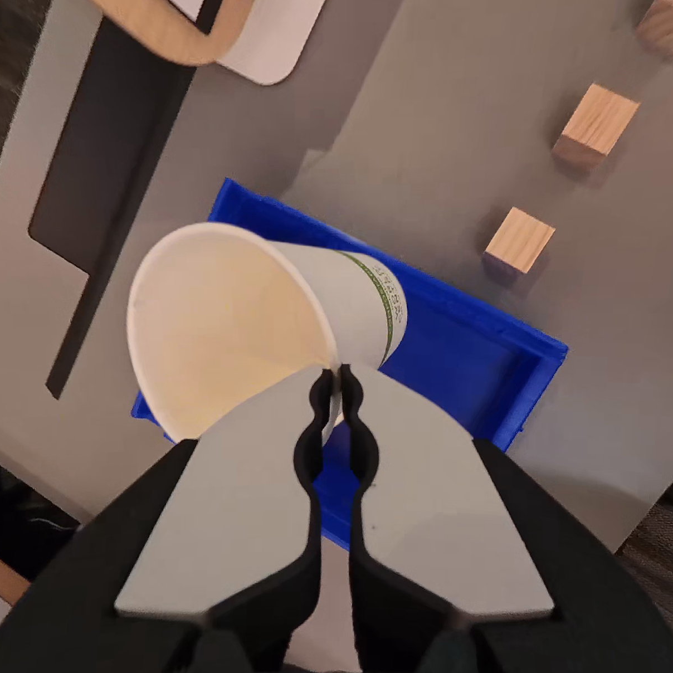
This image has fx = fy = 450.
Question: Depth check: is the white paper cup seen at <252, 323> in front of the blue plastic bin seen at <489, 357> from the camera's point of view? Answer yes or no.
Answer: yes

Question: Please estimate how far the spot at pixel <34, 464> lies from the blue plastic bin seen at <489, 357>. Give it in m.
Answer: about 0.539 m

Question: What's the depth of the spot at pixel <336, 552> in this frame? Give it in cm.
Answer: about 43.9 cm

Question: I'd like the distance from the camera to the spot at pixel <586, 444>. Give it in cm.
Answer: about 39.0 cm

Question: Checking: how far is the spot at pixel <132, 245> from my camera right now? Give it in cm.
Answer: about 50.1 cm

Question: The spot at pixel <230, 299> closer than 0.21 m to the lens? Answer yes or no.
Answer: yes

